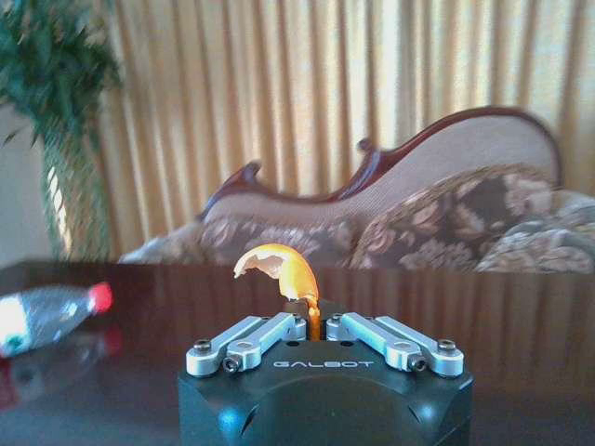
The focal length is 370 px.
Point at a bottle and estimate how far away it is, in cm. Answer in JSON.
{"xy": [38, 316], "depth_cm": 40.3}
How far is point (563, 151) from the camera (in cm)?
194.6
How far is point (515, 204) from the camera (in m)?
1.294
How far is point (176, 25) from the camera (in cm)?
226.2
